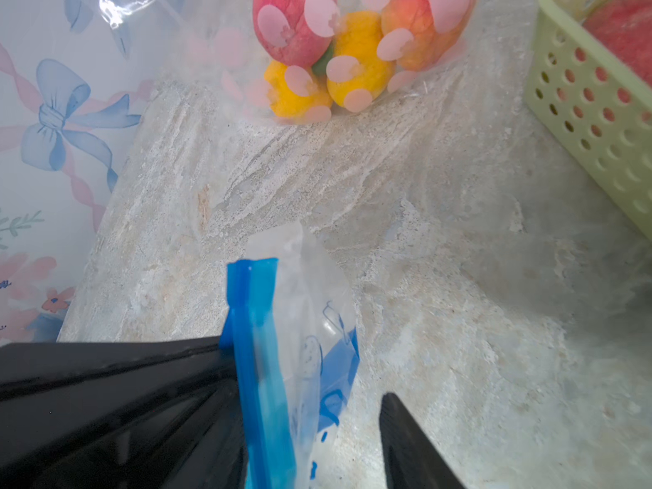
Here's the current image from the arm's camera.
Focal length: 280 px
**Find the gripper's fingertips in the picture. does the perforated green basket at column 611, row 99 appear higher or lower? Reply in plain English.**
In the picture, the perforated green basket at column 611, row 99 appears higher than the gripper's fingertips.

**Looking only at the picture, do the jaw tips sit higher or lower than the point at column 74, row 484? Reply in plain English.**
In the picture, the jaw tips appear higher than the point at column 74, row 484.

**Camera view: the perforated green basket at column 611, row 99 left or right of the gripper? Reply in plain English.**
The perforated green basket at column 611, row 99 lies to the gripper's right.

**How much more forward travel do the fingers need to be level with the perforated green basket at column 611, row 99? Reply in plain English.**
The perforated green basket at column 611, row 99 lies ahead of the gripper tips, along the gripper axis, by 0.096 m.

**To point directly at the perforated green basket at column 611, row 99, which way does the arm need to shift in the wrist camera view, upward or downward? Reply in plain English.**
The gripper, to aim squarely at the perforated green basket at column 611, row 99, must move in the image up.

